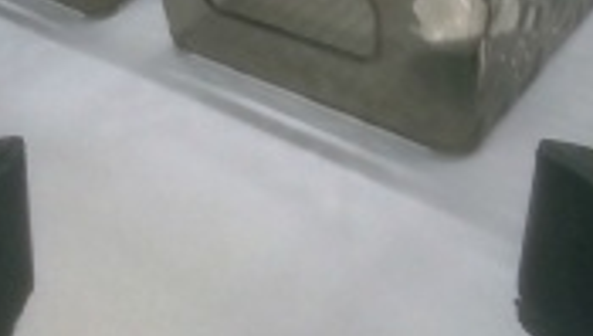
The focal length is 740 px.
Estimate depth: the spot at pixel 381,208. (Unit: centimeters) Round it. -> 26 centimeters
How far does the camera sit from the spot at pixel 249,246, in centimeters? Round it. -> 25 centimeters
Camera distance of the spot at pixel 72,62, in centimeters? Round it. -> 34 centimeters
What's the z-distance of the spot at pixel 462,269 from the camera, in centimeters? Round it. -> 24 centimeters
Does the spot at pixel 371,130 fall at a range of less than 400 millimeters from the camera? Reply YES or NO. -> YES
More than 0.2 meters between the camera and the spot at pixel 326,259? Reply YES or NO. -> YES
